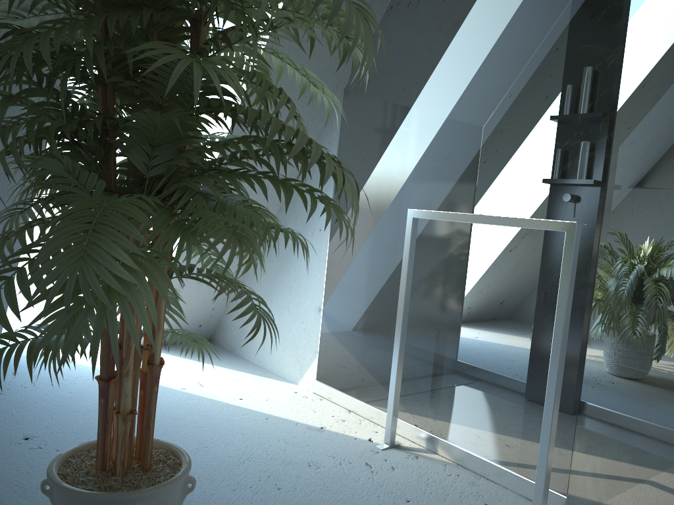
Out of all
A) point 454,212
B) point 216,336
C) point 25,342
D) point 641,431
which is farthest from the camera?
point 216,336

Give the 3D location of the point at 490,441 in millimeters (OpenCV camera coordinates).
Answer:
(505, 622, 1917)

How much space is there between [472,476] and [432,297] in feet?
2.03

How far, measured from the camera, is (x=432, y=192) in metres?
2.14

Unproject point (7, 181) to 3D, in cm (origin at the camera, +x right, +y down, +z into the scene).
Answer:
(-121, -26, 214)

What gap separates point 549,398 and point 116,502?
1.14 meters

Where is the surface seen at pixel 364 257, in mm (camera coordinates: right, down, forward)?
(116, 20, 2415)

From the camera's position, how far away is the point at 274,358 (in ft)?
9.53

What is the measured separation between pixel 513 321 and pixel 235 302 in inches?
69.4

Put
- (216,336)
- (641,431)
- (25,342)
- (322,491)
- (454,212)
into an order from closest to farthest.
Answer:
(25,342), (322,491), (454,212), (641,431), (216,336)

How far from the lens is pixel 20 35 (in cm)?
93

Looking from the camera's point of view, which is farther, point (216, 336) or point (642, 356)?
point (216, 336)

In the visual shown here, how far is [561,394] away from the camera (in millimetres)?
1733

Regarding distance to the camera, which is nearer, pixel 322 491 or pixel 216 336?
pixel 322 491

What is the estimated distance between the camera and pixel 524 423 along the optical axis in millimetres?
1825

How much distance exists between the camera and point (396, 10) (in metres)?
2.31

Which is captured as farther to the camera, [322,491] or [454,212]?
[454,212]

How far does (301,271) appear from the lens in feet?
9.03

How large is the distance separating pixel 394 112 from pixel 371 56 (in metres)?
1.44

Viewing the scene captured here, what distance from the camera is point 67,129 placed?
100cm

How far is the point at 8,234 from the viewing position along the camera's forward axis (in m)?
1.17

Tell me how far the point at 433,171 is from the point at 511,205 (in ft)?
1.19

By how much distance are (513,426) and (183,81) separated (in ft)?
4.75
